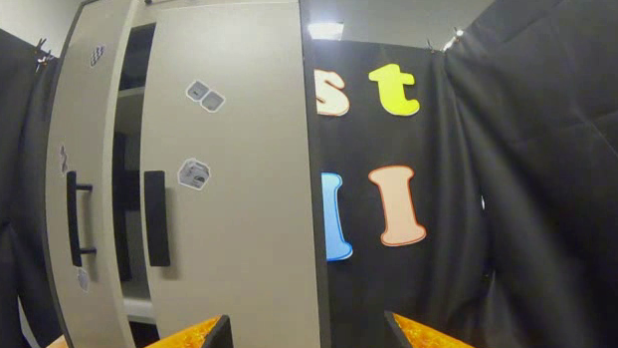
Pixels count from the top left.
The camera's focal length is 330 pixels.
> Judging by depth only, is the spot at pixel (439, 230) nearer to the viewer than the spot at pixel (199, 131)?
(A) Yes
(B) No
(B)
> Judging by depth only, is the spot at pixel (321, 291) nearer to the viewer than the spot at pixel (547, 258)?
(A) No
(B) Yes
(B)
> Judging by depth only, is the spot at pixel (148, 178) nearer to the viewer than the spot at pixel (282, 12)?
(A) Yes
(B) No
(A)
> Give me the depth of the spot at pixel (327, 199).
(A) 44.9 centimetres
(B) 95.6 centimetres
(B)
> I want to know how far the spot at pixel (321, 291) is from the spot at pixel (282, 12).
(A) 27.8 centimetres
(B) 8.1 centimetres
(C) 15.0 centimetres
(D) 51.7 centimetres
(D)
